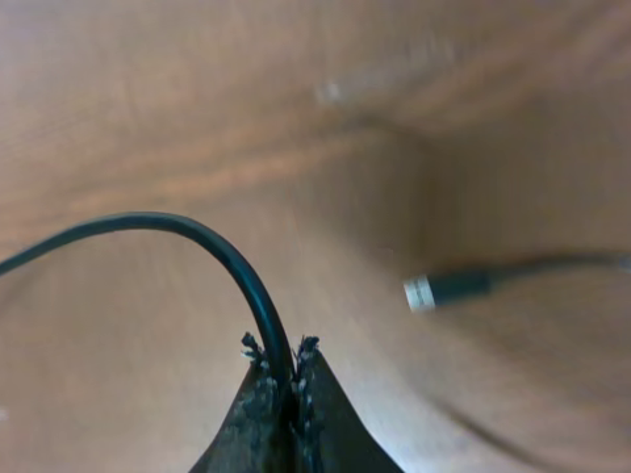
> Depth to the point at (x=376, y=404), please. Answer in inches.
The point at (x=376, y=404) lies at roughly 8.6 inches from the camera.
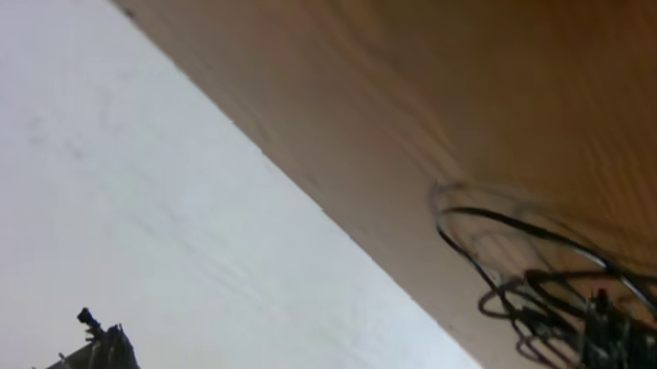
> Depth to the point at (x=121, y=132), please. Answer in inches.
The point at (x=121, y=132) lies at roughly 18.5 inches from the camera.
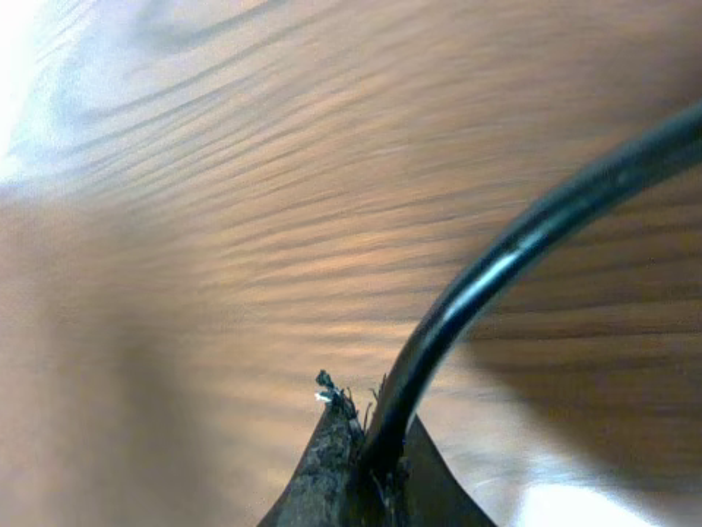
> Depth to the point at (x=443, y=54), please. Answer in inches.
The point at (x=443, y=54) lies at roughly 5.2 inches from the camera.
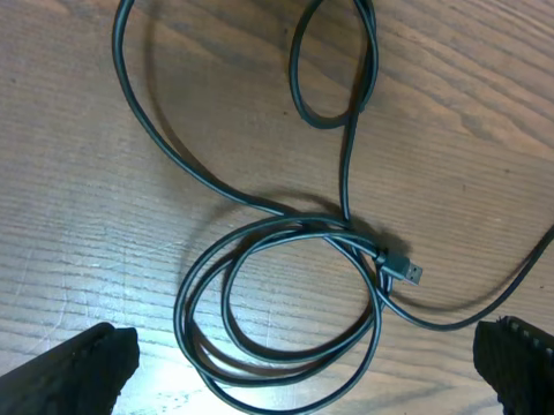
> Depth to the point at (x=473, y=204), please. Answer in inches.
The point at (x=473, y=204) lies at roughly 10.0 inches from the camera.
